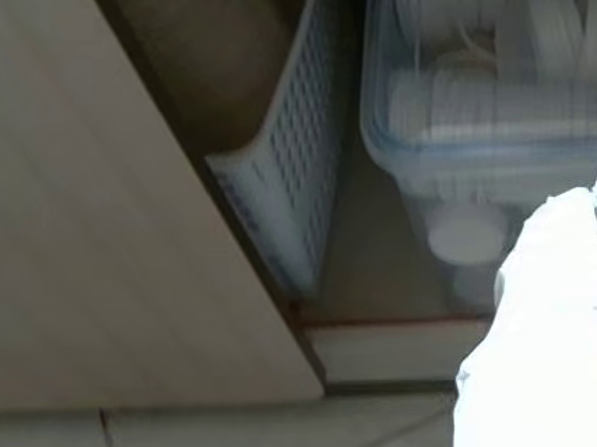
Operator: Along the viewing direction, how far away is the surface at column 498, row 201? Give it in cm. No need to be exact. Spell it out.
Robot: Sixty centimetres
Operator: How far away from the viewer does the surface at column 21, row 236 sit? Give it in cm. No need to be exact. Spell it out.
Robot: Fifty-eight centimetres
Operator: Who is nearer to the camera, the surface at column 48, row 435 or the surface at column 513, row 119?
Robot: The surface at column 513, row 119
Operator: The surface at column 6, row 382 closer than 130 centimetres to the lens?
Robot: Yes
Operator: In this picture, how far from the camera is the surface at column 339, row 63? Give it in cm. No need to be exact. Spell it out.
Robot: Seventy-five centimetres
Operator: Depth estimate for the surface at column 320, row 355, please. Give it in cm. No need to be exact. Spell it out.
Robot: Seventy-three centimetres
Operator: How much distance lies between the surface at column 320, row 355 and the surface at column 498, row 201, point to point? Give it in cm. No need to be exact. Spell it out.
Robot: Twenty-one centimetres
